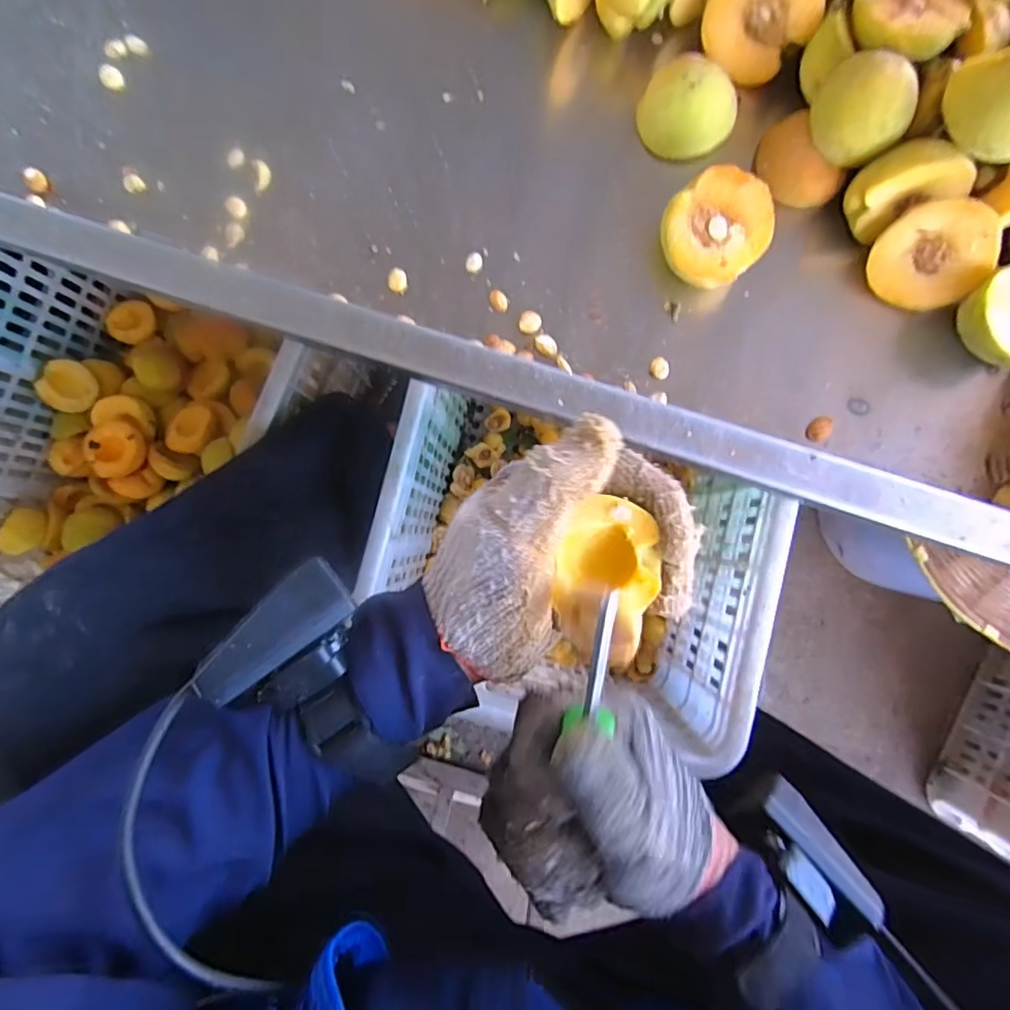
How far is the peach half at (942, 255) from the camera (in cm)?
33.7
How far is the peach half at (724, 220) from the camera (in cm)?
34.5
